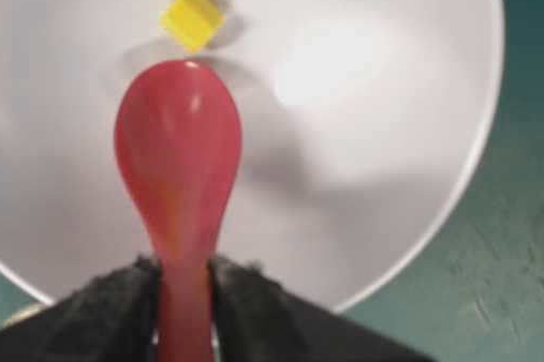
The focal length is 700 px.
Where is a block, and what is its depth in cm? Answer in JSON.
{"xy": [192, 17], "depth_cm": 22.1}
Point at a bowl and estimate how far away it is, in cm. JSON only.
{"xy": [373, 137], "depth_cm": 21.4}
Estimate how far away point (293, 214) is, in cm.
22.9
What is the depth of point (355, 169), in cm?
21.8
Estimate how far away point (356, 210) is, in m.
0.214
